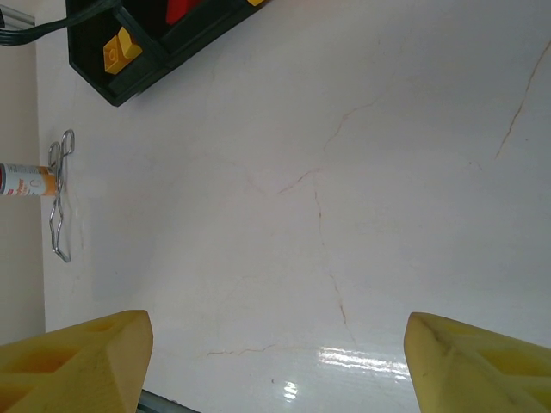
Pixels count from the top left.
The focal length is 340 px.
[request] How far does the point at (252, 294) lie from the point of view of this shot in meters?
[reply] 0.310
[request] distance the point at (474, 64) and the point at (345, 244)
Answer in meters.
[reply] 0.140
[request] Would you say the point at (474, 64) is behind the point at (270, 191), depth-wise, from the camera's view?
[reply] No
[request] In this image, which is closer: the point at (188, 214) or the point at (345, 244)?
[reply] point at (345, 244)
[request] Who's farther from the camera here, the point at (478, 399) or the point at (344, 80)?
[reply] point at (344, 80)
